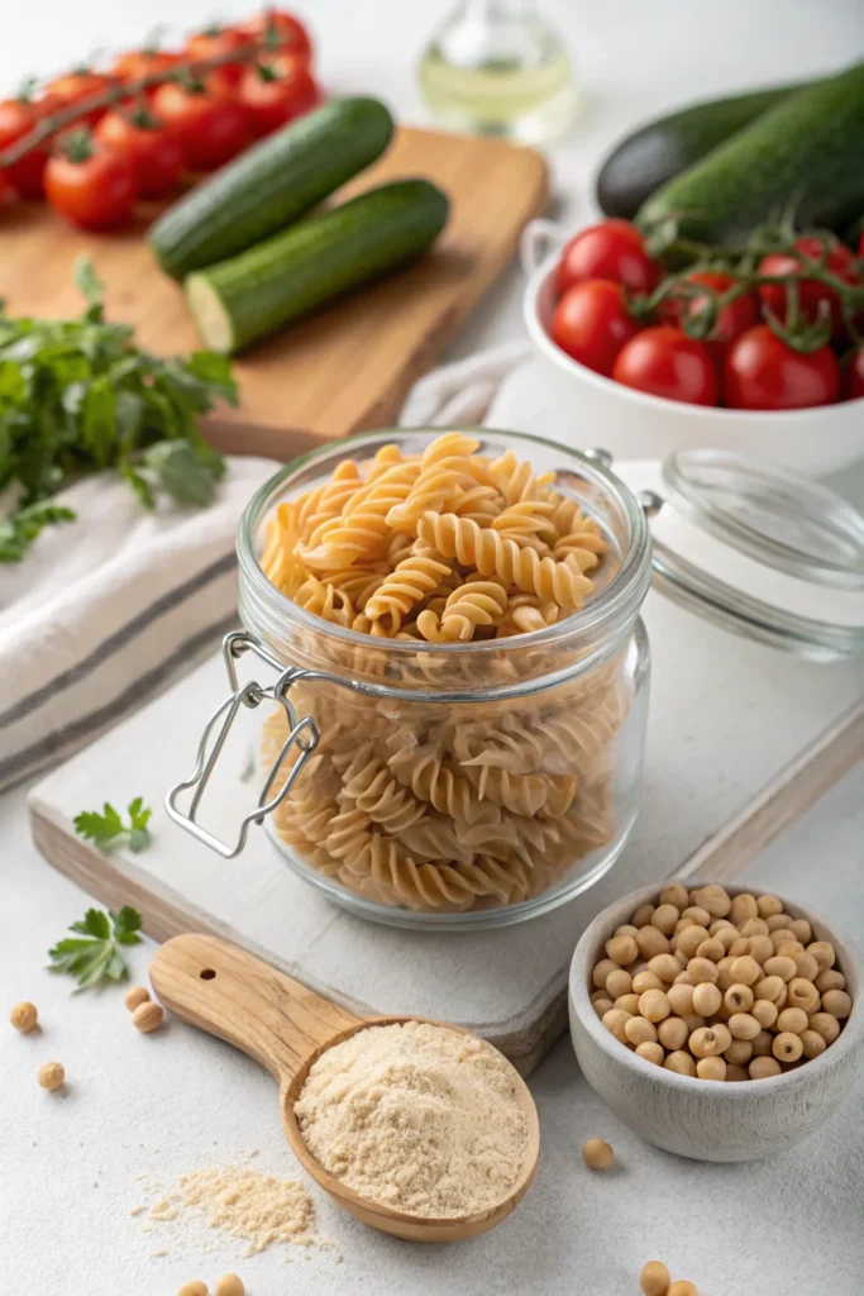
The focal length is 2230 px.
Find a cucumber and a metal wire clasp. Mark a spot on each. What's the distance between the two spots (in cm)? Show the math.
Cucumber: pixel (315, 263), depth ≈ 86.9 cm
Metal wire clasp: pixel (222, 729), depth ≈ 57.9 cm
Gap in the image plane ≈ 17.1 cm
Depth gap = 86.9 - 57.9 = 29.0 cm
Distance = sqrt(gap in the image plane^2 + depth gap^2) = sqrt(17.1^2 + 29.0^2) = 33.7 cm
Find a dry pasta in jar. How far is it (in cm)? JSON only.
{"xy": [457, 672], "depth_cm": 53.7}
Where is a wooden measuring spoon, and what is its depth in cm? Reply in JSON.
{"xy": [290, 1054], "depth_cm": 55.2}
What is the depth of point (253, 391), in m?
0.835
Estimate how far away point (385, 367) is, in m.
0.846
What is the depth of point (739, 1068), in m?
0.533
